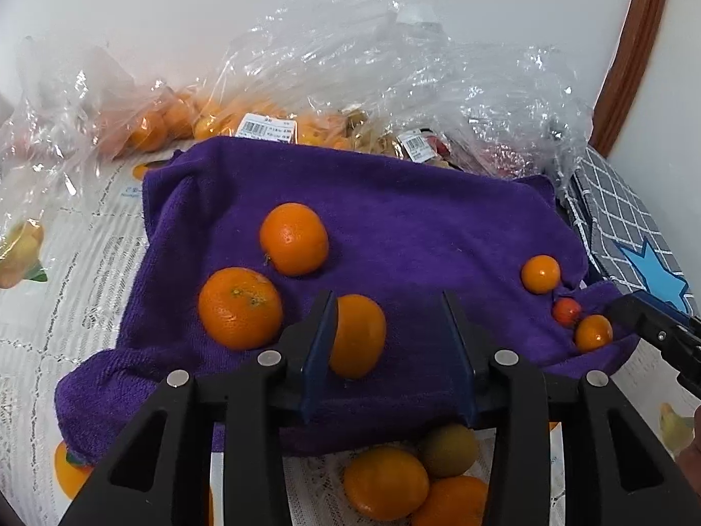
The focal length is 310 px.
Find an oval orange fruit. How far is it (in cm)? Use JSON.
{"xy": [294, 243], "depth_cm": 16.1}
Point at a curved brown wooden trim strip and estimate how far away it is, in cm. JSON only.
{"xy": [611, 107], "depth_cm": 51.7}
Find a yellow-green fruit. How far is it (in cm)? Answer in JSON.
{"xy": [447, 452], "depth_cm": 10.5}
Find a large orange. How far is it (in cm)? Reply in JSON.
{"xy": [238, 305], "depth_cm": 12.3}
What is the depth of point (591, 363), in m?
0.146
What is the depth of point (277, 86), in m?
0.295
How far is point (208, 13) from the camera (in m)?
0.267
